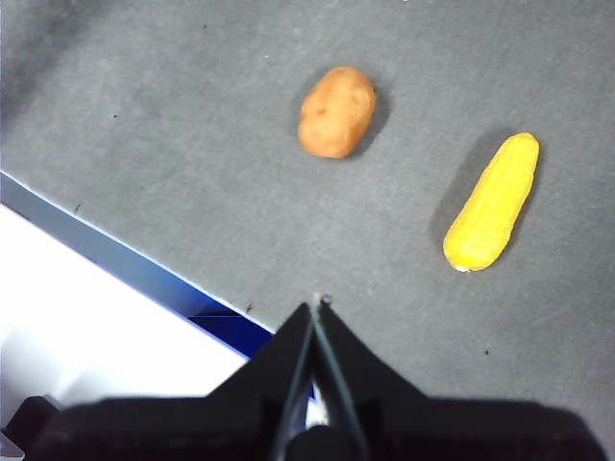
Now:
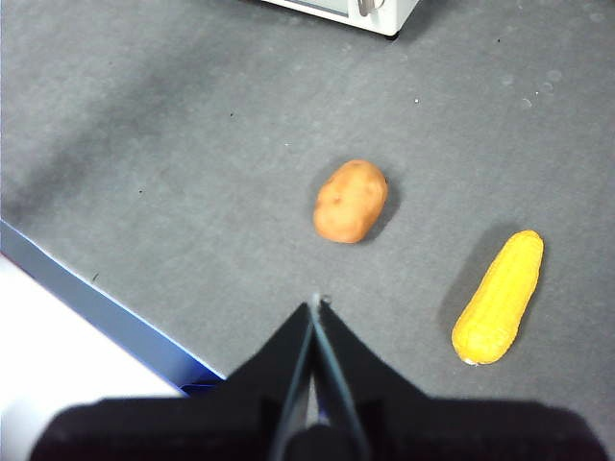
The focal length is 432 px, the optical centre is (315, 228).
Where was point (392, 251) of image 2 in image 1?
[382, 164]
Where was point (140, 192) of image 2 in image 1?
[115, 117]
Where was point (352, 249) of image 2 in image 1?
[340, 164]
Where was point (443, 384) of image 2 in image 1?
[435, 293]
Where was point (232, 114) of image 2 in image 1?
[205, 26]
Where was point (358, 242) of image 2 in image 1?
[346, 157]
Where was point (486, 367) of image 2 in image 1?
[478, 273]
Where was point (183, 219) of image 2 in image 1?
[162, 143]
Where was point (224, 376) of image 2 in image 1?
[217, 298]
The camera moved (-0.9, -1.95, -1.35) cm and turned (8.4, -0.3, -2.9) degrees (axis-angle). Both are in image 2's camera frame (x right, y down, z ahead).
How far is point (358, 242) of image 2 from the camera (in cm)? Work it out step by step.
In image 1: (346, 157)
Lens distortion: small
Corrected for the turn = (346, 157) rotated by (-8.4, 0.3, 2.9) degrees = (350, 223)
Disparity in y = 223 - 242 = -19 px
Pixels from centre = 223 - 228 = -5 px
Depth = (focal length * move down - pixels from centre * move ahead) / disparity = (432 * (-1.95) - (-5) * (-1.35)) / (-19) = (-842.4 - 6.75) / (-19) = -849.15 / (-19) = 44.7 cm
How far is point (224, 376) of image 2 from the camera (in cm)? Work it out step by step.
In image 1: (217, 298)
Lens distortion: small
Corrected for the turn = (217, 298) rotated by (-8.4, 0.3, 2.9) degrees = (211, 360)
Disparity in y = 360 - 376 = -16 px
Pixels from centre = 360 - 228 = 132 px
Depth = (focal length * move down - pixels from centre * move ahead) / disparity = (432 * (-1.95) - 132 * (-1.35)) / (-16) = (-842.4 - (-178.2)) / (-16) = -664.2 / (-16) = 41.5 cm
